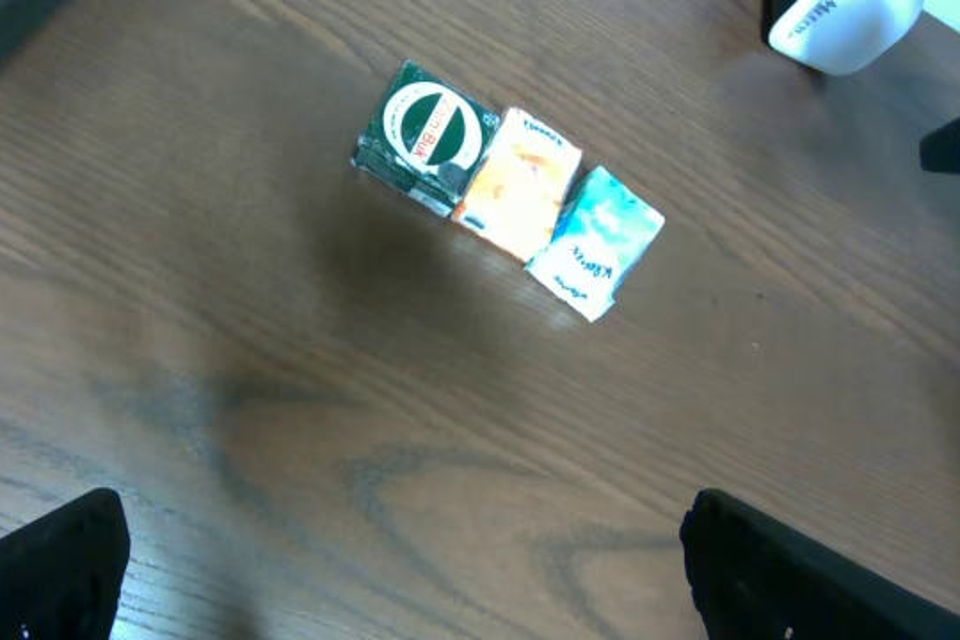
### the green packet seen at 425,136 how wide
The green packet seen at 425,136 has a width of 2.4 inches.

### What's the distance from my viewpoint to the green packet seen at 425,136?
In camera coordinates, the green packet seen at 425,136 has a depth of 12.1 inches.

